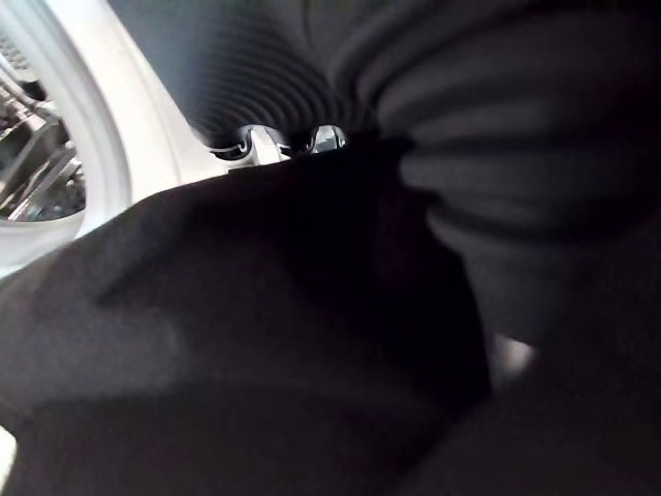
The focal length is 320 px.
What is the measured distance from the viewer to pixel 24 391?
0.333ft

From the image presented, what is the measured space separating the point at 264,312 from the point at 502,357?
58mm

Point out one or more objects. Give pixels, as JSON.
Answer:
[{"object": "cloth", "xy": [258, 341]}]

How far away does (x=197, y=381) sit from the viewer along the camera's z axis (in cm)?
8.6

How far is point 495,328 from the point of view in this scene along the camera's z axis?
0.07m

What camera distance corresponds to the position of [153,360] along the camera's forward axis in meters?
0.09

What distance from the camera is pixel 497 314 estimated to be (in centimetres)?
6.8

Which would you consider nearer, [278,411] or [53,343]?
[278,411]

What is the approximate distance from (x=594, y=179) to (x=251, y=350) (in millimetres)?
80

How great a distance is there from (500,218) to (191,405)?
0.284 ft

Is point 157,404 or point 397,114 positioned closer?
point 397,114

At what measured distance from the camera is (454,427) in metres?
0.06

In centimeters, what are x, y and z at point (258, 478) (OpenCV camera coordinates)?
(-1.9, 5.1, 7.8)

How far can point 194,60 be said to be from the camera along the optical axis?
0.242 ft

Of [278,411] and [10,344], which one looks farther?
[10,344]

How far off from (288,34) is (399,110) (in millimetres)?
26

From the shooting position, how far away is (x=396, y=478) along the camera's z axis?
0.223ft

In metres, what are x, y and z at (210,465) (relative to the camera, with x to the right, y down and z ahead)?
(-0.032, 0.050, 0.081)
